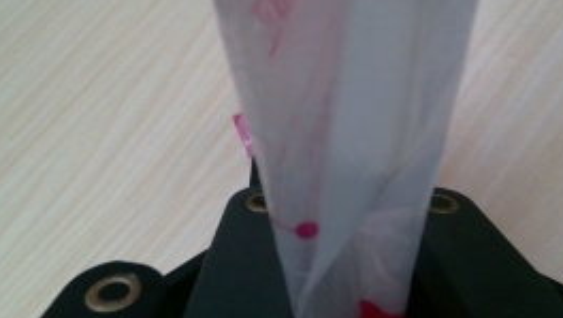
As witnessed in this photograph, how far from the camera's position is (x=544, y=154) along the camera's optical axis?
152mm

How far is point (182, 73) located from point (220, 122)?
0.146ft

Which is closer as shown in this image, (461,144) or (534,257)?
(534,257)

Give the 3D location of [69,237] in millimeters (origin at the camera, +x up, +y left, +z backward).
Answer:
(-37, 99, -221)

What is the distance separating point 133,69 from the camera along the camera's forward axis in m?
0.260

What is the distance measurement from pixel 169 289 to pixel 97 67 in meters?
0.237

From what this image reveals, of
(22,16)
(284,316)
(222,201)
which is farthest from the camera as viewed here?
(22,16)

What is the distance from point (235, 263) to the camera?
6.8 cm

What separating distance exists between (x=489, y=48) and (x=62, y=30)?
0.267 meters

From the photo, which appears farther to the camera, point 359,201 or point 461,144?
point 461,144

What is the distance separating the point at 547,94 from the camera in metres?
0.160

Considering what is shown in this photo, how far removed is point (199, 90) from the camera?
0.756 ft

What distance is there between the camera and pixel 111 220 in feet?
0.707

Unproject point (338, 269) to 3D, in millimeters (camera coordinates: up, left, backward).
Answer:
(-14, -7, -61)

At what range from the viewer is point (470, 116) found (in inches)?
6.62

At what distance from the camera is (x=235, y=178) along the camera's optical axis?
198 millimetres

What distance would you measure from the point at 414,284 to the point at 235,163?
140mm

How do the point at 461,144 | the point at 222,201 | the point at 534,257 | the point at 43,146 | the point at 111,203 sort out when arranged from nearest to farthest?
the point at 534,257, the point at 461,144, the point at 222,201, the point at 111,203, the point at 43,146

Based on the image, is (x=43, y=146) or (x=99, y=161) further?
(x=43, y=146)

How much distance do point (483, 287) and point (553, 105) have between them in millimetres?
124

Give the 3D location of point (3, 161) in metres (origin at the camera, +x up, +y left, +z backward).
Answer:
(-0.001, 0.160, -0.269)

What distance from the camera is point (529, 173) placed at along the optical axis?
151 millimetres

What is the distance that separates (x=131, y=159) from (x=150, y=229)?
4.2cm
